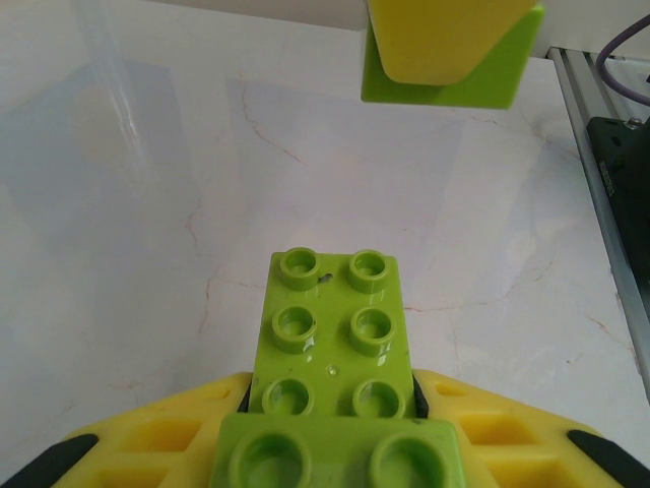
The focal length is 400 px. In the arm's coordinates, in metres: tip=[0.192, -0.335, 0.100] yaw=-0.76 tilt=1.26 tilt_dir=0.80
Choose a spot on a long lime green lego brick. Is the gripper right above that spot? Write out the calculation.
Long lime green lego brick: at (332, 346)
Going straight down, the gripper lands at: (332, 392)
Offset right in the image ≈ -0.001 m
Offset up in the image ≈ 0.000 m
Image right, in the arm's axes = (cos(yaw), sin(yaw)) = (cos(-0.76), sin(-0.76)) = (0.725, -0.689)
Image up, in the arm's axes = (-sin(yaw), cos(yaw)) = (0.689, 0.725)
Move = offset right × image right + offset up × image up = -0.001 × (0.725, -0.689) + 0.000 × (0.689, 0.725) = (-0.001, 0.001) m
Target = tip + move = (0.192, -0.335) + (-0.001, 0.001) = (0.191, -0.334) m
Distance to move = √((-0.001)² + 0.001²) = 0.001 m
Lined up (within 0.02 m)? 0.001 < 0.02, so yes
